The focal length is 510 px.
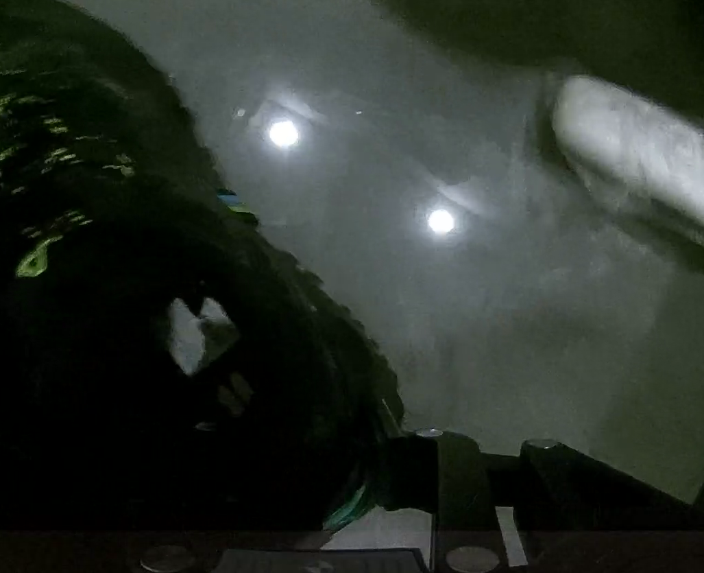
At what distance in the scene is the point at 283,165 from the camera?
0.202 meters

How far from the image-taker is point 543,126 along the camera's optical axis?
0.217 m

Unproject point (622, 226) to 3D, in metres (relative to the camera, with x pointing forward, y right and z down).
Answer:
(0.226, 0.132, -0.029)

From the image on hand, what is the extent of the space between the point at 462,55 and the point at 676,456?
0.783ft

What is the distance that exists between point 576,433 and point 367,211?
146 millimetres

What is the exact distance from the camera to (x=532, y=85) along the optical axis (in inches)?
8.49

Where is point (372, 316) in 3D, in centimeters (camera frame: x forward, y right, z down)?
(21.0, 0.8, 1.2)

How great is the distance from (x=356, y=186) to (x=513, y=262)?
76 millimetres

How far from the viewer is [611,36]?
22.0 cm

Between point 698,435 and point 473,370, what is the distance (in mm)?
155

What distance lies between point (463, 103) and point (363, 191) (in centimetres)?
6.0

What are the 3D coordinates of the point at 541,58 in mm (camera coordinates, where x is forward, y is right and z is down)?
(216, 91, -107)

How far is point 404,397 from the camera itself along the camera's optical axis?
0.698 ft

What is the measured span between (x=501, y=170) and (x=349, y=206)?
0.230ft

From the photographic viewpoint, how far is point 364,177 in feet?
0.681

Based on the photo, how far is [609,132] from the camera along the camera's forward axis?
0.192m

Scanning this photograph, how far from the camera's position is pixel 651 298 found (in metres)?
0.230

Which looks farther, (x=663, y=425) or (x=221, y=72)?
(x=663, y=425)

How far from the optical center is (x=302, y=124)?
20.2 cm
